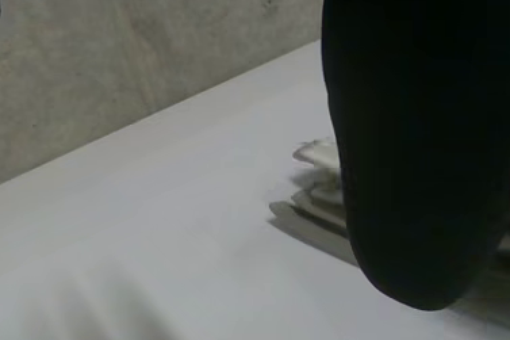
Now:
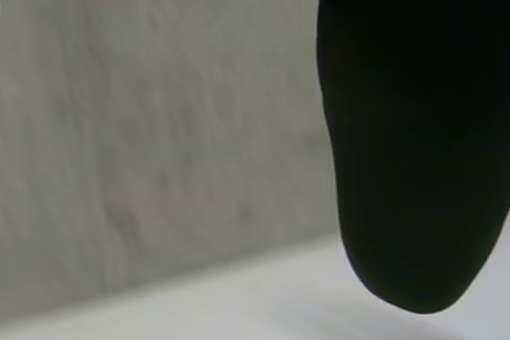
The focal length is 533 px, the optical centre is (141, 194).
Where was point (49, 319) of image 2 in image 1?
[99, 140]
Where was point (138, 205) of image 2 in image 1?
[163, 11]
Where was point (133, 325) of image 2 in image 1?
[183, 121]
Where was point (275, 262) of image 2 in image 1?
[307, 49]
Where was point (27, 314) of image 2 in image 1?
[77, 140]
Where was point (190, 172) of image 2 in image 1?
out of view
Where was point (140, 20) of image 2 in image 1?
out of view
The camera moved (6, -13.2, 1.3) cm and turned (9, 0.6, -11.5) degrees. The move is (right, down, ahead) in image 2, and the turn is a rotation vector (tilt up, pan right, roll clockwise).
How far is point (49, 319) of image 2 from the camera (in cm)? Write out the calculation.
Same point in image 1: (99, 140)
Lens distortion: small
Without the rotation = (99, 140) rotated by (-9, -0.6, 11.5) degrees = (97, 216)
Shift in y = 216 - 319 = -103 px
Pixels from centre = 216 - 194 = 22 px
Depth = (focal length · move down - pixels from centre · move ahead) / shift = (533 · (-13.2) - 22 · 1.3) / (-103) = (-7035.6 - 28.6) / (-103) = -7064.2 / (-103) = 68.6 cm
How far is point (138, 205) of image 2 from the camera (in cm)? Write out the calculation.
Same point in image 1: (163, 11)
Lens distortion: small
Without the rotation = (163, 11) rotated by (-9, -0.6, 11.5) degrees = (183, 107)
Shift in y = 107 - 205 = -98 px
Pixels from centre = 107 - 194 = -87 px
Depth = (focal length · move down - pixels from centre · move ahead) / shift = (533 · (-13.2) - (-87) · 1.3) / (-98) = (-7035.6 - (-113.1)) / (-98) = -6922.5 / (-98) = 70.6 cm
